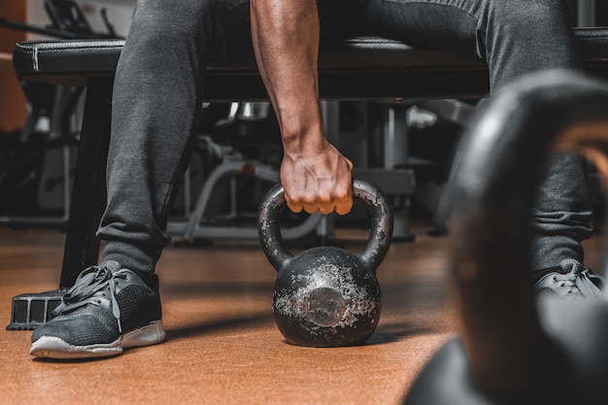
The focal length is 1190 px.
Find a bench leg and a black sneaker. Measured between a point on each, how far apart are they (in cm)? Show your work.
Bench leg: at (88, 184), depth ≈ 182.8 cm
Black sneaker: at (103, 316), depth ≈ 147.6 cm
Gap across the image ≈ 18.7 cm
Depth gap = 182.8 - 147.6 = 35.2 cm
Straight-line distance = sqrt(gap across the image^2 + depth gap^2) = sqrt(18.7^2 + 35.2^2) = 39.9 cm
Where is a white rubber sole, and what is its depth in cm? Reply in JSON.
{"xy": [101, 349], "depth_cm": 145.7}
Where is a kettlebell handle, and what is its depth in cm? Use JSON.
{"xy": [359, 193], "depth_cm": 154.2}
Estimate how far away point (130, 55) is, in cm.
159.0
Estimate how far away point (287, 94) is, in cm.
152.0
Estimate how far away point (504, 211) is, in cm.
82.8
